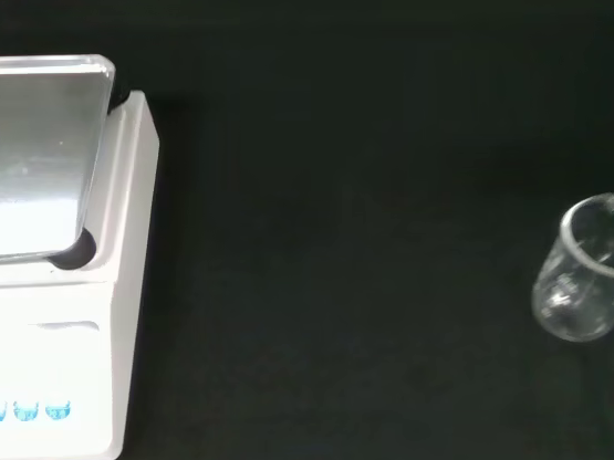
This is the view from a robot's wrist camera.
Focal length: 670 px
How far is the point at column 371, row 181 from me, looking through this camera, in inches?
19.0 inches
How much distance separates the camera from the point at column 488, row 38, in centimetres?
57.6 centimetres
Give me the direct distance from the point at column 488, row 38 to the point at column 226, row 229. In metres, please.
0.288 metres
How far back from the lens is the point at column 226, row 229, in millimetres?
461 millimetres
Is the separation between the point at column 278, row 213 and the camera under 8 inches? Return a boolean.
false
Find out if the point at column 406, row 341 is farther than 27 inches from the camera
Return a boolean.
false
